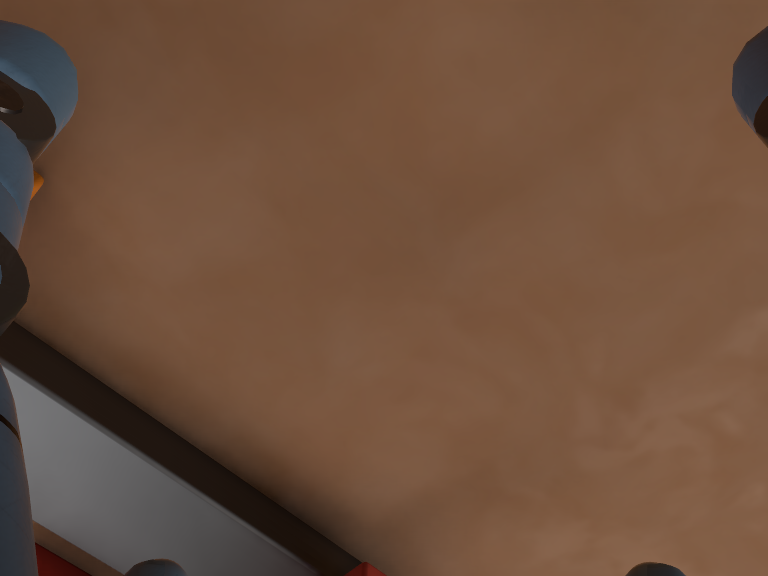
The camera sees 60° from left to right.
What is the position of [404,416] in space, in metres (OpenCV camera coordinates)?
(0.008, 0.049, 0.255)

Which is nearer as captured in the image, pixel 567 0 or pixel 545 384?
pixel 567 0

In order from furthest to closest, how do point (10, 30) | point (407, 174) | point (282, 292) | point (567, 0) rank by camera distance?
point (282, 292)
point (407, 174)
point (567, 0)
point (10, 30)

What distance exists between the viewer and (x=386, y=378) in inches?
9.74

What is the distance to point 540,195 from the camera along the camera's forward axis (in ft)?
0.696

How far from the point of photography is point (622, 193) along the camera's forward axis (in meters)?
0.211

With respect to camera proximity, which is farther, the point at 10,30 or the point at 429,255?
the point at 429,255

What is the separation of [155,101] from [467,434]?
0.161 meters

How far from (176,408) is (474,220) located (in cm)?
13.4

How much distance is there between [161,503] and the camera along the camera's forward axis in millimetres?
253

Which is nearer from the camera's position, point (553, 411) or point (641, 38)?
point (641, 38)

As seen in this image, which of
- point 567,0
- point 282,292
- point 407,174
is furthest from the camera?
point 282,292

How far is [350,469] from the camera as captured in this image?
0.269m

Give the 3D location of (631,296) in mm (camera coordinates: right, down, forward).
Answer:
(84, 3, 228)

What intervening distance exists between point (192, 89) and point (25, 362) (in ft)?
0.368

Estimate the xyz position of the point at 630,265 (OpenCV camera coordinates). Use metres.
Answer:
(0.082, -0.007, 0.223)

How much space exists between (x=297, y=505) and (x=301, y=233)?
123 mm

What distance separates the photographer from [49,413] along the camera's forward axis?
0.771ft

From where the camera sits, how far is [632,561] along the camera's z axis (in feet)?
0.943

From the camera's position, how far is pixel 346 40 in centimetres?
19.3

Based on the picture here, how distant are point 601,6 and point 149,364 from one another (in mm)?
192

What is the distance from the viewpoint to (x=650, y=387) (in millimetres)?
245

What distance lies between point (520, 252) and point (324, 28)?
0.093 meters
